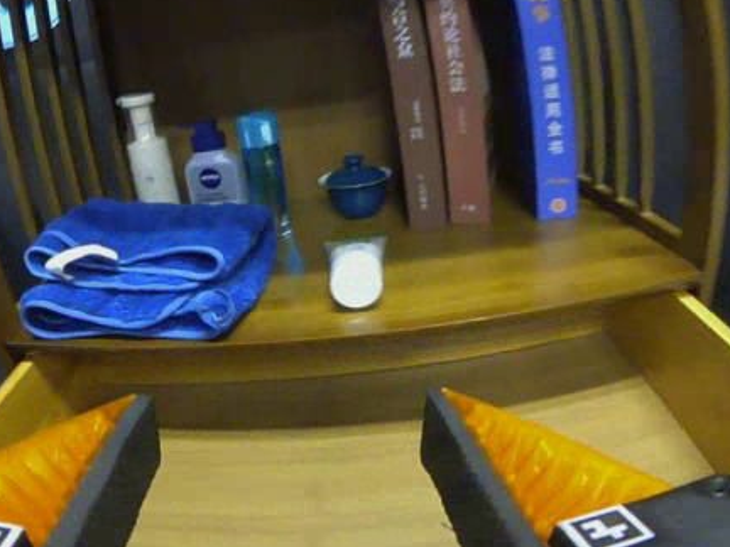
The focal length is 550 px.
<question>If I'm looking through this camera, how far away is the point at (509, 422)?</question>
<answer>roughly 129 mm</answer>
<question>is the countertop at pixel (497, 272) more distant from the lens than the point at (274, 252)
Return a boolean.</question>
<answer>false</answer>
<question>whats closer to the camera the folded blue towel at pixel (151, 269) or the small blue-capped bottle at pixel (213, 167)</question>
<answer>the folded blue towel</answer>
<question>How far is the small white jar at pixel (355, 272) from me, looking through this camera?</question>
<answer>roughly 386 mm</answer>
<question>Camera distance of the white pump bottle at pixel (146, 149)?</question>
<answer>roughly 508 mm</answer>
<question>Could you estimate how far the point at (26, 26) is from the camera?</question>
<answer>roughly 389 mm</answer>
